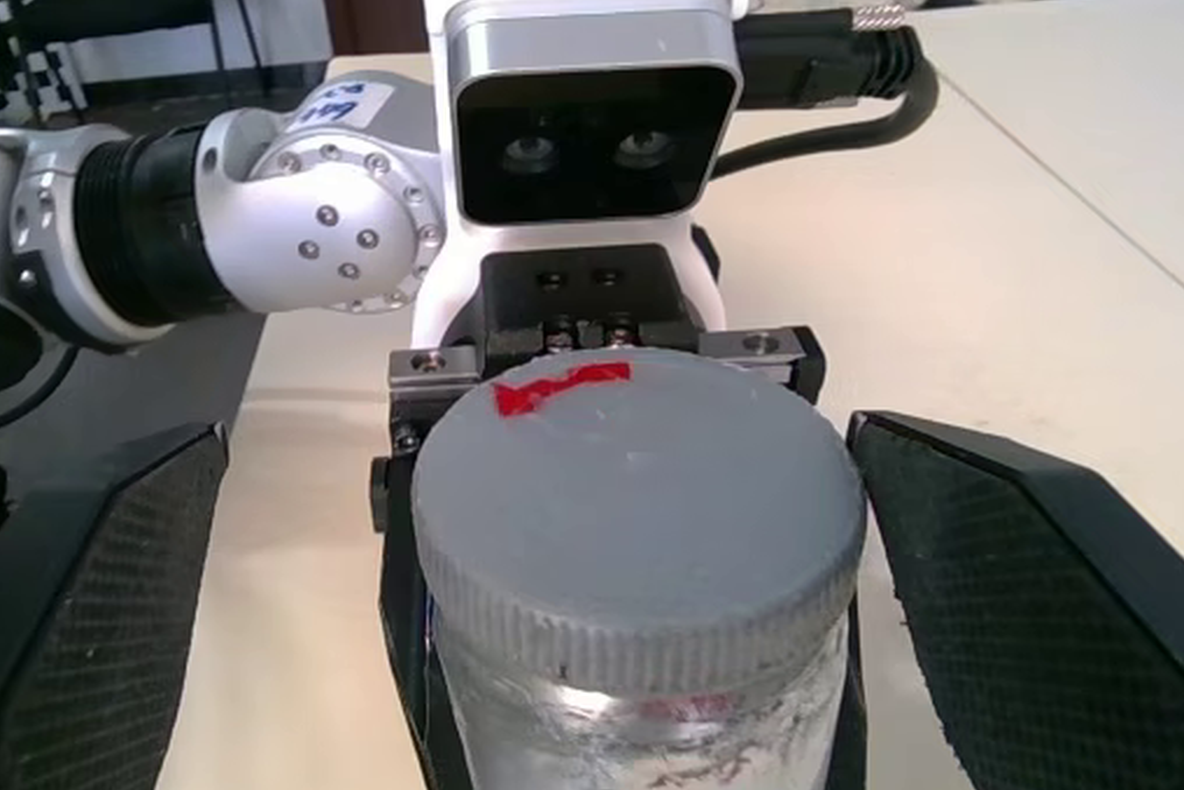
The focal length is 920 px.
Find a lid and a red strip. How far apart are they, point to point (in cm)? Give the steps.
Lid: pixel (637, 518), depth ≈ 8.9 cm
Red strip: pixel (513, 401), depth ≈ 10.5 cm
Gap in the image plane ≈ 1.6 cm
Depth gap = 10.5 - 8.9 = 1.6 cm
Straight-line distance = √(gap in the image plane² + depth gap²) = √(1.6² + 1.6²) = 2.3 cm
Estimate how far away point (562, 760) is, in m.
0.089
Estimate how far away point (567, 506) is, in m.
0.091
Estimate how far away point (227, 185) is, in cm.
24.7
